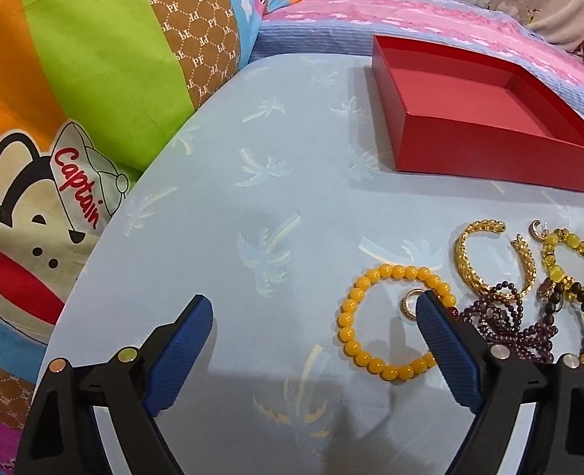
distance from camera to the point at (442, 174), in centimeters? No need to be exact.
Answer:
Approximately 19 cm.
How far off is the point at (375, 101) from whoever took this picture, in centimeters? No need to be exact.
Answer:
Approximately 27 cm.
Give the depth of the point at (127, 28) relative to the camera. Report lengths in centimeters. No need to be exact.
Answer:
Approximately 18 cm.
